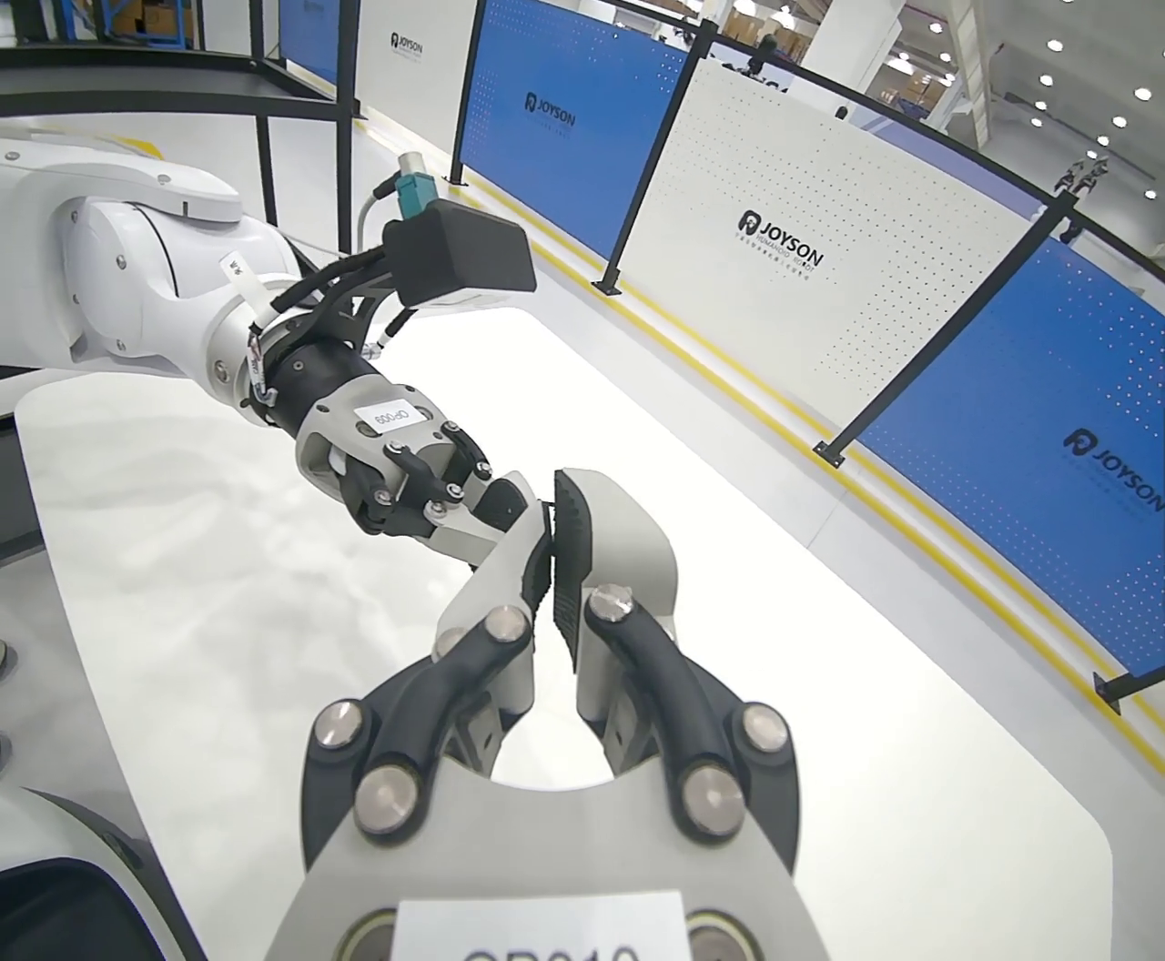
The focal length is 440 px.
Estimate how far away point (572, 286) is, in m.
2.27
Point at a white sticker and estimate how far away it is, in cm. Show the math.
Pixel: (612, 925)
Opposite edges: (395, 926), (685, 926)
Span in pixels = 685 - 395 = 290 px
Physical span ~ 3.4 cm
Depth = focal length * physical span / span in pixels = 440 * 3.4 / 290 = 5.2 cm
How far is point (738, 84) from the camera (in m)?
1.50
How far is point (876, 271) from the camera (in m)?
1.51
